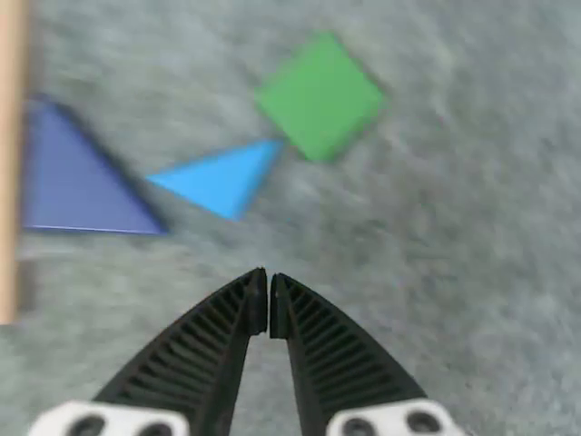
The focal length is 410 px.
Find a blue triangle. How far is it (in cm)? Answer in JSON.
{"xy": [222, 177], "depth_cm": 14.9}
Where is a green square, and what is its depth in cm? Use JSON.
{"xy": [320, 95], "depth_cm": 14.9}
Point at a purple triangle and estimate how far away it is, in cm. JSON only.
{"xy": [68, 182], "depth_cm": 14.4}
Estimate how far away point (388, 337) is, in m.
0.162
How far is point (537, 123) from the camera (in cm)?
16.1
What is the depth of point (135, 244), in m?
0.154
